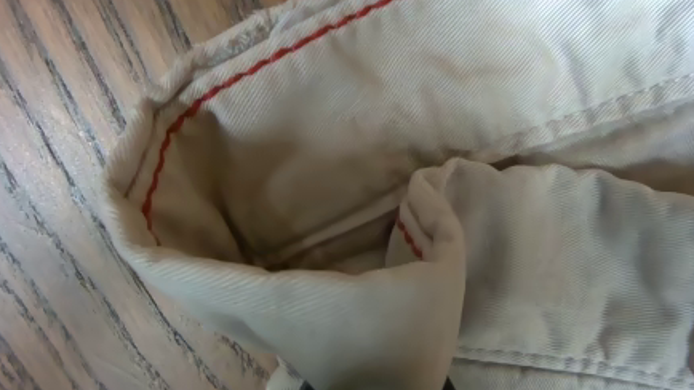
Compute the depth of the spot at column 309, row 144 in camera coordinates.
(a) 15.9 cm (b) 27.6 cm (c) 5.3 cm (d) 9.1 cm
d

what is distance of the spot at column 458, row 3 to the camera
(a) 12.4 cm (b) 8.3 cm
b

What's the distance from my viewpoint to the spot at column 397, row 258?
(a) 9.3 cm (b) 5.8 cm (c) 3.6 cm
a

